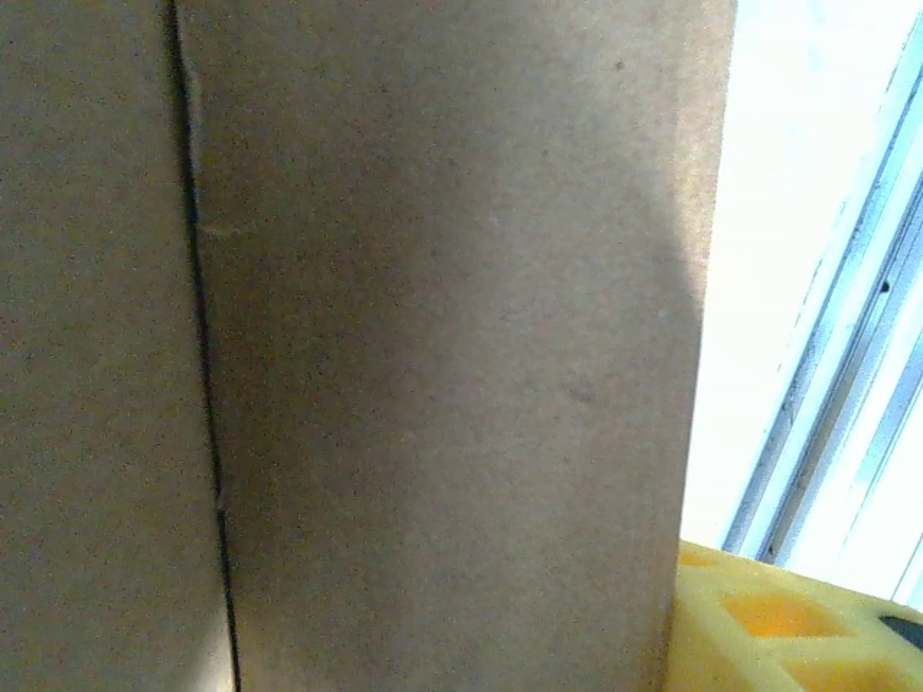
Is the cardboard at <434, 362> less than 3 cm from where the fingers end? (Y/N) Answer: N.
